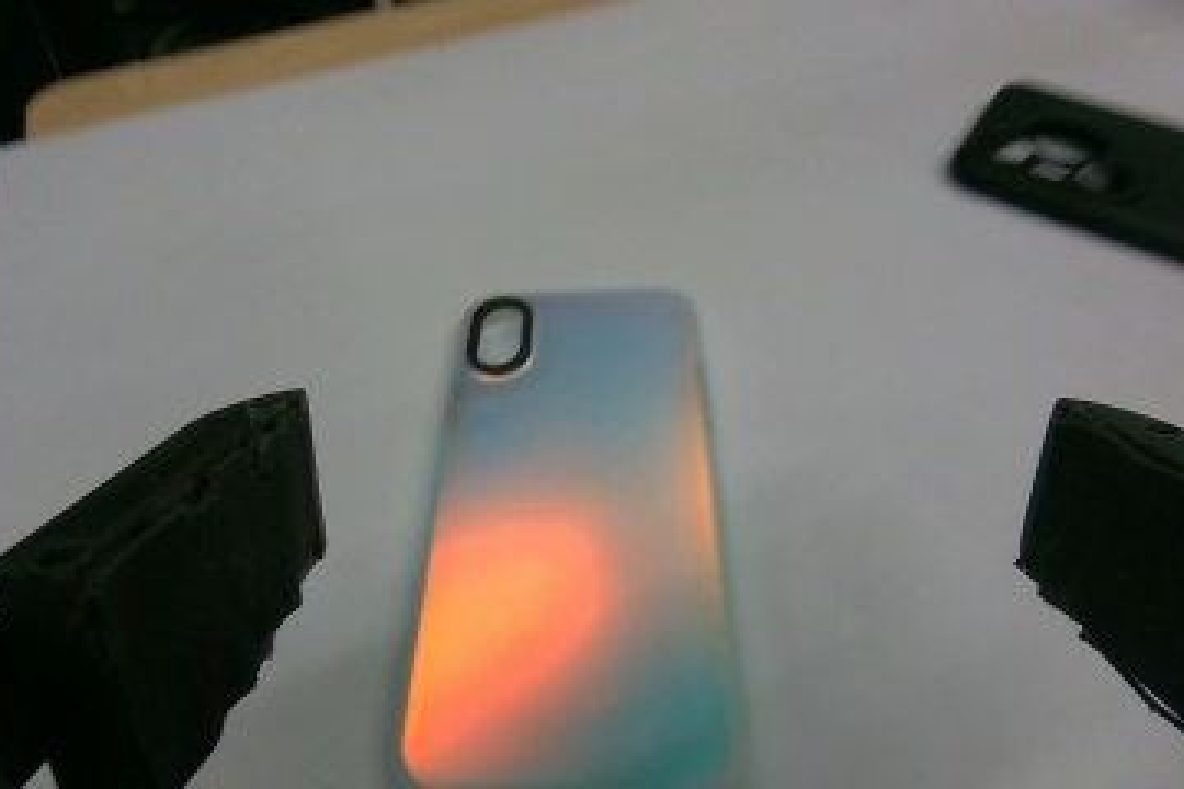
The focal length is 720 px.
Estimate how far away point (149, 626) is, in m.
0.061
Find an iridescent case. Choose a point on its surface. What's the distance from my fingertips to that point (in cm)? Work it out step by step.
Where the fingertips would meet: pixel (666, 443), depth ≈ 11.4 cm
Iridescent case: pixel (573, 688), depth ≈ 16.3 cm
Forward = object depth - fingertip depth = 16.3 - 11.4 = 4.9 cm
Right of the fingertips ≈ -1.7 cm
Down from the fingertips ≈ 6.0 cm
Total distance = sqrt(forward^2 + right^2 + down^2) = sqrt(4.9^2 + (-1.7)^2 + 6.0^2) = 7.9 cm
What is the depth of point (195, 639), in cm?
6.6
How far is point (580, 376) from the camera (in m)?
0.220
